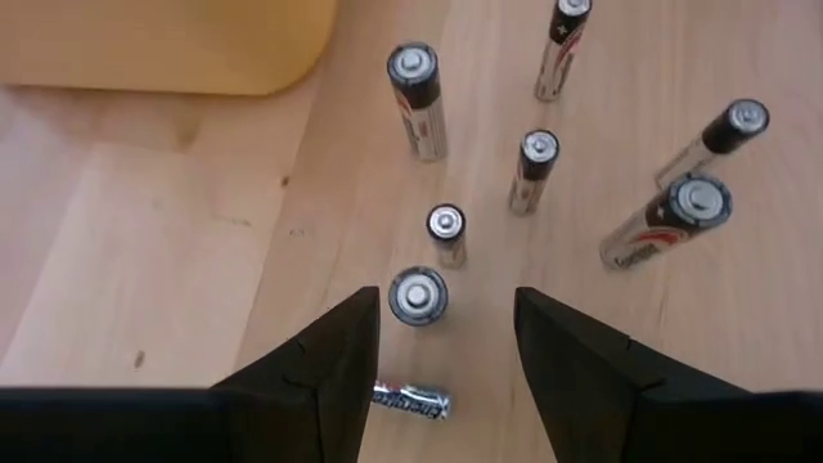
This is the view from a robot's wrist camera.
Operator: Estimate depth: the dark battery near x=687, y=211.
A: 6.3 cm
B: 14.0 cm
C: 9.4 cm
D: 4.2 cm
Robot: C
Operator: What's the actual width across the dark battery near x=687, y=211?
Robot: 1.3 cm.
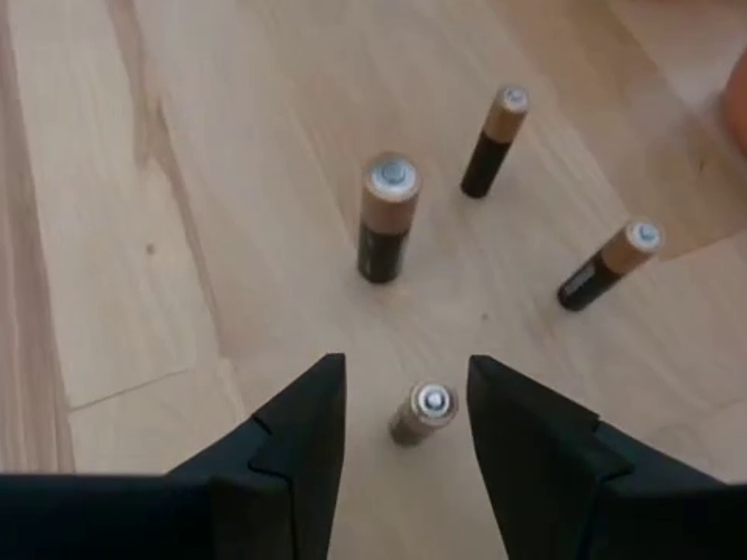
Operator: Estimate depth: the small copper-topped battery near x=392, y=181.
A: 11.5 cm
B: 8.0 cm
Robot: A
Operator: What's the actual width across the small copper-topped battery near x=392, y=181?
A: 5.3 cm
B: 1.2 cm
C: 2.6 cm
Robot: B
